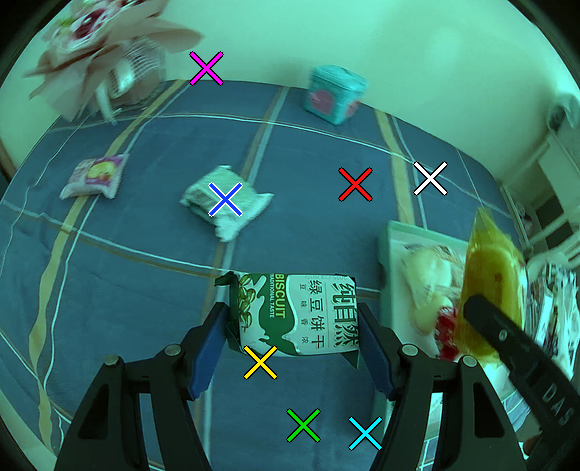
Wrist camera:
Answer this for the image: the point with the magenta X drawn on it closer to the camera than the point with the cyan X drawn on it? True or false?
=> False.
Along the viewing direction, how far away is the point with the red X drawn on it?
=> From where the picture was taken, the point with the red X drawn on it is about 26.9 cm away.
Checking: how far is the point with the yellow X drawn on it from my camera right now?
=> The point with the yellow X drawn on it sits 17.0 cm from the camera.
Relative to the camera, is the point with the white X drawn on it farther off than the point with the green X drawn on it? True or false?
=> True.
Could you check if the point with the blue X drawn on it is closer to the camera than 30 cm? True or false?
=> True.
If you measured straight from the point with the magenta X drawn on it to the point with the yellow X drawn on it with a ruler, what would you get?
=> Between the point with the magenta X drawn on it and the point with the yellow X drawn on it, the distance is 52.0 cm.
